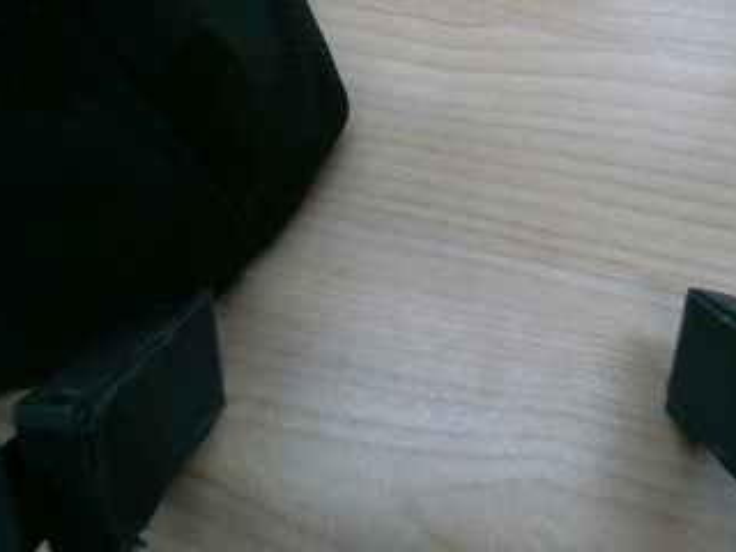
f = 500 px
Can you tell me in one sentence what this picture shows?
A close view of a pale wood-grain surface with a black fabric item at the upper left and two dark gripper fingers reaching in from the left and right edges.
What's the camera's distance to the point at (123, 265)?
9.4 cm
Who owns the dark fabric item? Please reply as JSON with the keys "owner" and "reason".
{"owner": null, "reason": "The photo can't show who owns it."}
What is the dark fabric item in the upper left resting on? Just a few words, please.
A light wood-grain surface
